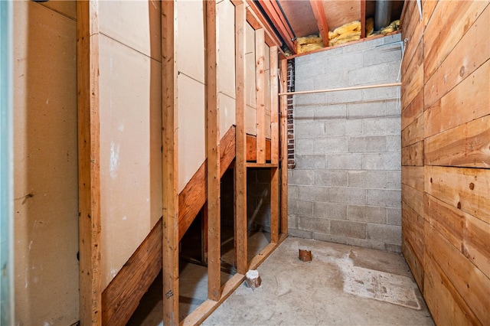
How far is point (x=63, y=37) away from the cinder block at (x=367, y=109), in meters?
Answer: 2.56 m
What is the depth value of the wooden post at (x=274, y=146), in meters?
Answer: 2.82 m
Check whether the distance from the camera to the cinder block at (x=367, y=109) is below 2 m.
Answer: no
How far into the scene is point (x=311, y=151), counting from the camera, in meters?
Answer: 2.96 m
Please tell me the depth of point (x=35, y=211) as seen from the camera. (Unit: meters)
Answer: 1.14 m
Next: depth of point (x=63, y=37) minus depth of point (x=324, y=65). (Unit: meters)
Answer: -1.69 m
